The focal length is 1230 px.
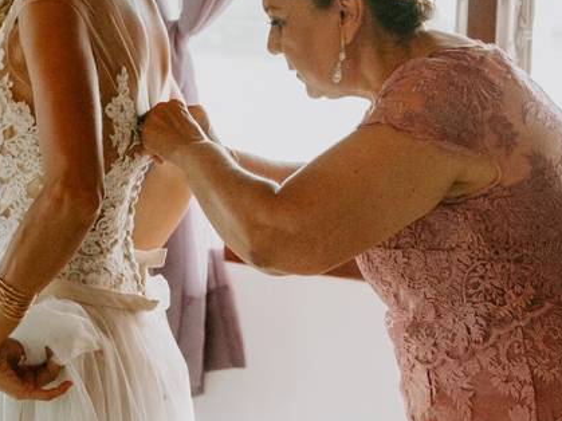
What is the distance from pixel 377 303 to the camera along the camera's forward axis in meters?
2.36

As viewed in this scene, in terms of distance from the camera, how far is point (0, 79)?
1605 millimetres

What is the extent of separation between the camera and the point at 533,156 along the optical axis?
140 cm

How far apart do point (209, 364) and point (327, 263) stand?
43.6 inches

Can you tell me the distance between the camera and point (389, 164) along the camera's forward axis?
4.43 ft

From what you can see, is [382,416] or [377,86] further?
[382,416]

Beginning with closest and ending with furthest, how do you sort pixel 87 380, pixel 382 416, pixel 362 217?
1. pixel 362 217
2. pixel 87 380
3. pixel 382 416

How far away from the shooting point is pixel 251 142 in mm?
2556

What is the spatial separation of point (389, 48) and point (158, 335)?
1.86 feet

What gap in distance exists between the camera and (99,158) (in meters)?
1.51

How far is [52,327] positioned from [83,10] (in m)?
0.41

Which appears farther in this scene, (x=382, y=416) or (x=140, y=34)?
(x=382, y=416)

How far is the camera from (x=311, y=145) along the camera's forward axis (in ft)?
8.22

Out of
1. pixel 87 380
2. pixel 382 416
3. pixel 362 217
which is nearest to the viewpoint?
pixel 362 217

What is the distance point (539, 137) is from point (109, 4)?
0.57m

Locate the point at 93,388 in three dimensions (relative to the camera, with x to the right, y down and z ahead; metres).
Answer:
(-0.25, 0.24, 1.64)

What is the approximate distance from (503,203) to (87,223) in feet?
1.65

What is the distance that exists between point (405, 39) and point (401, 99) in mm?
147

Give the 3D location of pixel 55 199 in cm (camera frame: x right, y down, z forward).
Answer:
(-27, -1, 148)

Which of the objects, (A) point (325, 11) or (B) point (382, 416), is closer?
(A) point (325, 11)

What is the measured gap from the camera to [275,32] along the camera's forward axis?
1522 millimetres

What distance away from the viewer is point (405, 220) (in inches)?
54.0

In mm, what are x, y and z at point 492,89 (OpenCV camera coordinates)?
(240, -138, 1394)
